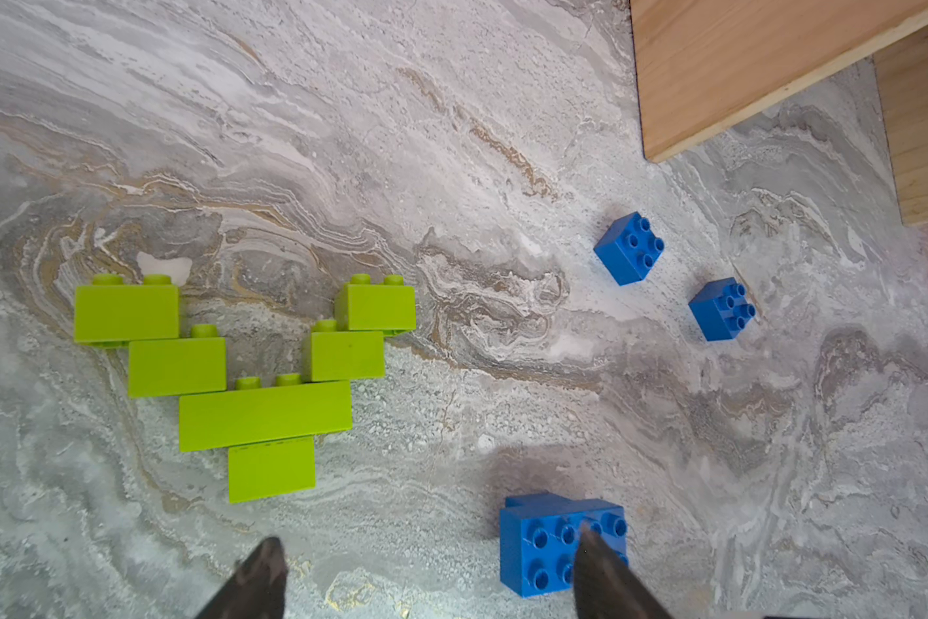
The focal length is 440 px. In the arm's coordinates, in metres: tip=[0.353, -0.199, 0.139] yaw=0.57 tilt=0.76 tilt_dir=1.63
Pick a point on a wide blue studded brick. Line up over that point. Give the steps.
Wide blue studded brick: at (543, 520)
Going straight down, the gripper lands at: (321, 466)
Error right in the picture ≈ 0.096 m
Error up in the picture ≈ -0.024 m
Picture right, in the arm's axes = (cos(yaw), sin(yaw)) = (cos(0.57), sin(0.57)) = (0.842, 0.540)
Picture up, in the arm's axes = (-sin(yaw), cos(yaw)) = (-0.540, 0.842)
Move = error right × picture right + error up × picture up = 0.096 × (0.842, 0.540) + (-0.024) × (-0.540, 0.842) = (0.094, 0.032) m
Goal = tip + move = (0.353, -0.199) + (0.094, 0.032) = (0.447, -0.167) m
Length of the move = √(0.094² + 0.032²) = 0.099 m
Lined up to begin with (within 0.02 m)? 0.099 ≥ 0.02, so no
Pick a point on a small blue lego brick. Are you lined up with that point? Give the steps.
Small blue lego brick: at (630, 248)
Going straight down, the gripper lands at: (321, 466)
Error right in the picture ≈ 0.183 m
Error up in the picture ≈ 0.115 m
Picture right, in the arm's axes = (cos(yaw), sin(yaw)) = (cos(0.57), sin(0.57)) = (0.842, 0.540)
Picture up, in the arm's axes = (-sin(yaw), cos(yaw)) = (-0.540, 0.842)
Move = error right × picture right + error up × picture up = 0.183 × (0.842, 0.540) + 0.115 × (-0.540, 0.842) = (0.092, 0.196) m
Goal = tip + move = (0.353, -0.199) + (0.092, 0.196) = (0.445, -0.003) m
Length of the move = √(0.092² + 0.196²) = 0.217 m
Lined up (within 0.02 m)? 0.217 ≥ 0.02, so no
